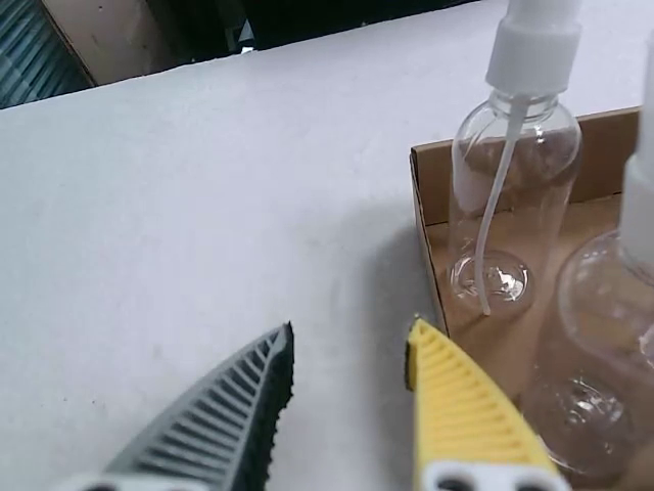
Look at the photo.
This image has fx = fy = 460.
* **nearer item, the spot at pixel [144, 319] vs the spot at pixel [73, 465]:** the spot at pixel [73, 465]
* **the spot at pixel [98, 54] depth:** 54.4 inches
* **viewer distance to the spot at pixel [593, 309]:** 6.1 inches
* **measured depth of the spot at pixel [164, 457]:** 3.3 inches
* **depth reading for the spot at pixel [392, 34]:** 19.9 inches
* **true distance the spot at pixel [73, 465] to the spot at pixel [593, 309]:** 10.9 inches
